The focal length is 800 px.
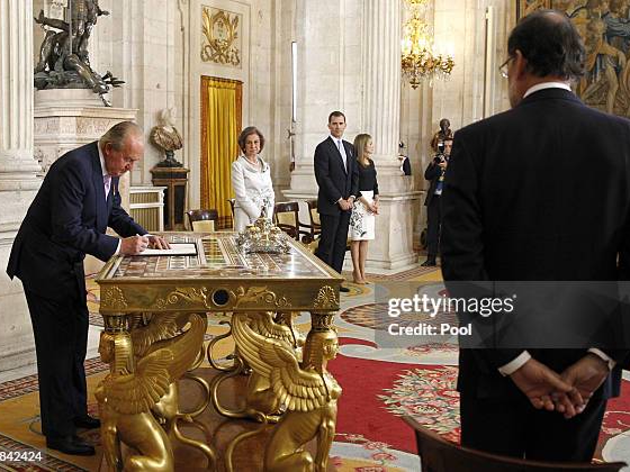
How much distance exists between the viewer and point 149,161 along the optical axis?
46.3 ft

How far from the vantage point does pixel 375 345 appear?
6.33m

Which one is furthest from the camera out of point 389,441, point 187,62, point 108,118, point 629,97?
point 187,62

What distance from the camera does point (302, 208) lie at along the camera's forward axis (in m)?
10.6

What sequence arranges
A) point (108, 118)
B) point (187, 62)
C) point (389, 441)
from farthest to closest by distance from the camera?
1. point (187, 62)
2. point (108, 118)
3. point (389, 441)

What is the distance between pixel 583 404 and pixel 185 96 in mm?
14167

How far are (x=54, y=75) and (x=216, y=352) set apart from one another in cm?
563

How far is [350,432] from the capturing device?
4.37 m

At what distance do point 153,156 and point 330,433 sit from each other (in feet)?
37.4

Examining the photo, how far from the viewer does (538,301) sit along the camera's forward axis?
2.18 m

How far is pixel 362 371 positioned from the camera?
5.58 m

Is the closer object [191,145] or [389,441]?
[389,441]

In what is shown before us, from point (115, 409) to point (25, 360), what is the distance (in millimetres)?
2386

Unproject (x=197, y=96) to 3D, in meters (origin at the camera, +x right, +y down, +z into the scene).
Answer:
(-2.32, -2.76, 15.82)

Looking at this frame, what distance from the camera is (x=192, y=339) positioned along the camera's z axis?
3.48m

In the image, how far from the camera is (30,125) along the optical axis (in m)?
5.76

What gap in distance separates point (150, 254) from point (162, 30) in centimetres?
1135

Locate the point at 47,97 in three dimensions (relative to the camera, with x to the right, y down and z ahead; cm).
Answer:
(-337, -175, 1012)

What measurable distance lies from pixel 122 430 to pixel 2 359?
7.53ft

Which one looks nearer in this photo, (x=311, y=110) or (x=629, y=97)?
(x=311, y=110)

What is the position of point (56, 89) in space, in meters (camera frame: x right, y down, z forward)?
(-3.26, -1.86, 10.12)

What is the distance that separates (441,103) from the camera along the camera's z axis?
14.1 meters

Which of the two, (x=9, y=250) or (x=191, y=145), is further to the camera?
(x=191, y=145)
